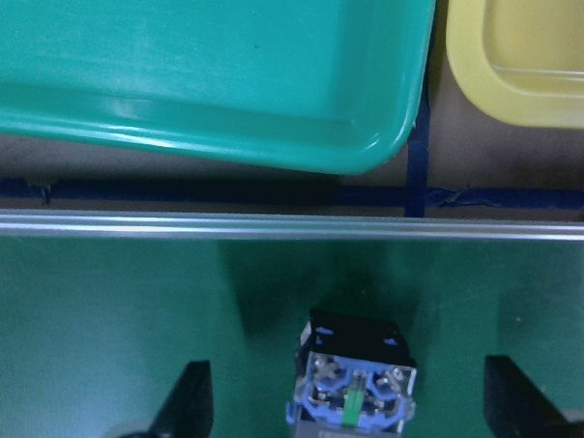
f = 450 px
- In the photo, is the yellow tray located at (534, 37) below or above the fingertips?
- above
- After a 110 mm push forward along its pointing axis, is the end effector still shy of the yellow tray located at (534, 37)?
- no
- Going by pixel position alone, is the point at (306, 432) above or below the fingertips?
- below
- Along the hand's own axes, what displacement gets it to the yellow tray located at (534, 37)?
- right: 0.089 m, then up: 0.128 m, then forward: 0.057 m
